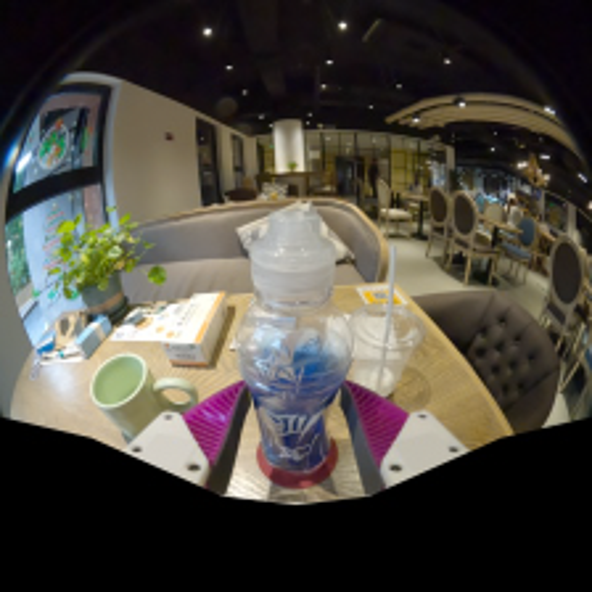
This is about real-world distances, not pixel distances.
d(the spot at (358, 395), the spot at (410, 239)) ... 4.15m
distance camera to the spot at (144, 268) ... 1.33m
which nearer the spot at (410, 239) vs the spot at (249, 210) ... The spot at (249, 210)
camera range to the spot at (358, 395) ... 0.12m
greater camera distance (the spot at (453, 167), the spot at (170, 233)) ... The spot at (453, 167)
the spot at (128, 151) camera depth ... 1.33m
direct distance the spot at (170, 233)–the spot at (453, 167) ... 7.12m
